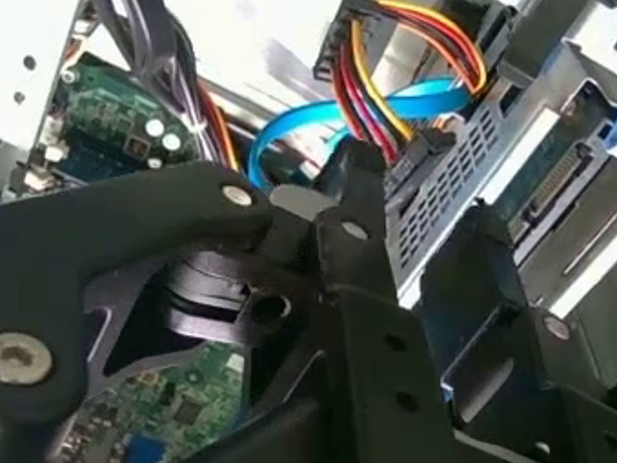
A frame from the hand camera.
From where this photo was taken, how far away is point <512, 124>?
The depth is 20.7 centimetres.
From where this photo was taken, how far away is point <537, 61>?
The depth is 15.7 centimetres.
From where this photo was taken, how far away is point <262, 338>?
The depth is 10.8 centimetres.
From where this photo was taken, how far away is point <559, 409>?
The depth is 9.3 centimetres.
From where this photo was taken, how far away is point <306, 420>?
The depth is 8.1 centimetres.
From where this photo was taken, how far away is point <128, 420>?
The depth is 45.9 centimetres.
